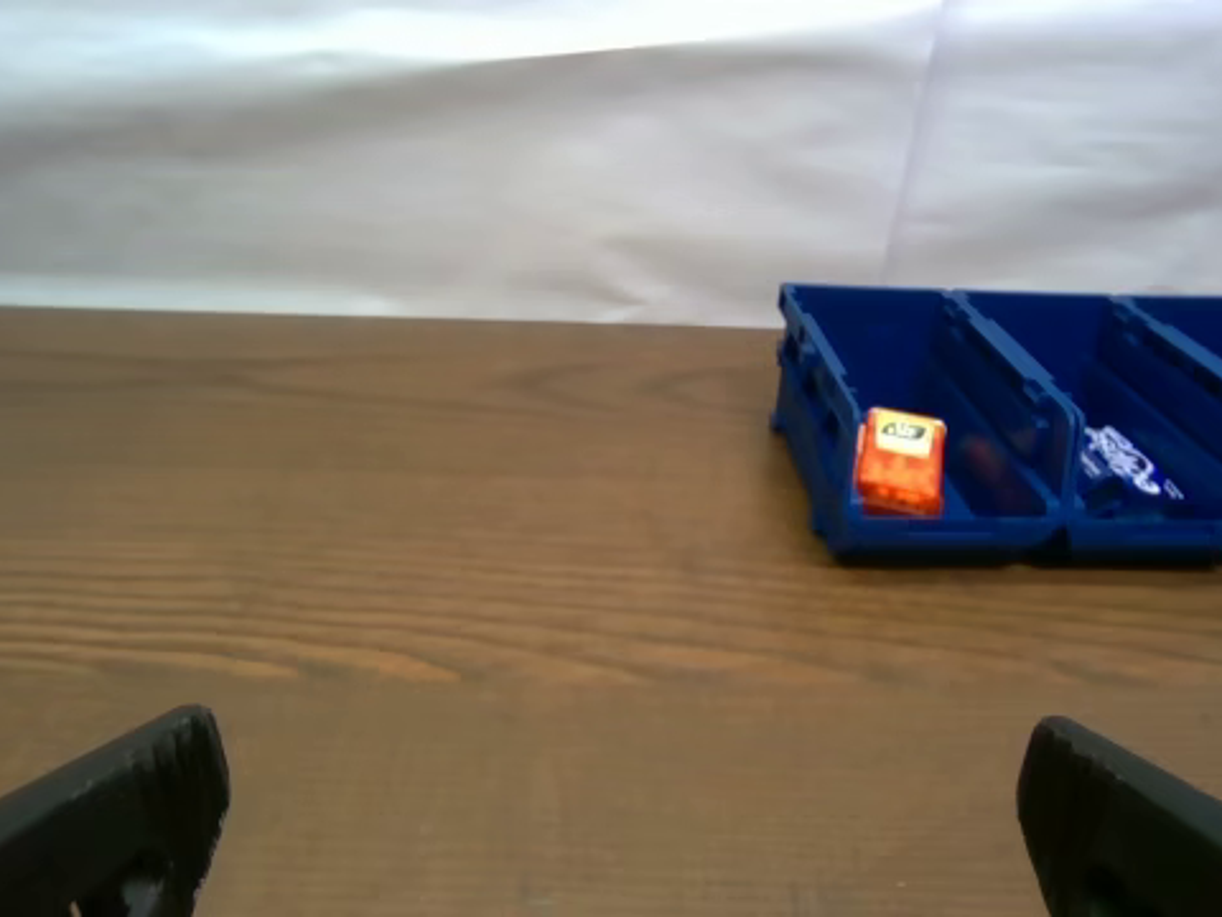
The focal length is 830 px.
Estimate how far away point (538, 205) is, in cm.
57.3
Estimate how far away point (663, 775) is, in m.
0.290
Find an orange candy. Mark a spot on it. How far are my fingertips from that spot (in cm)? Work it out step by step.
Where the fingertips would meet: pixel (607, 766), depth ≈ 9.6 cm
Orange candy: pixel (905, 436), depth ≈ 39.7 cm
Forward = object depth − fingertip depth = 39.7 − 9.6 = 30.1 cm
Right of the fingertips ≈ 14.4 cm
Down from the fingertips ≈ -4.7 cm
Total distance = √(forward² + right² + down²) = √(30.1² + 14.4² + (-4.7)²) = 33.7 cm
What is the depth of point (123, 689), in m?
0.313
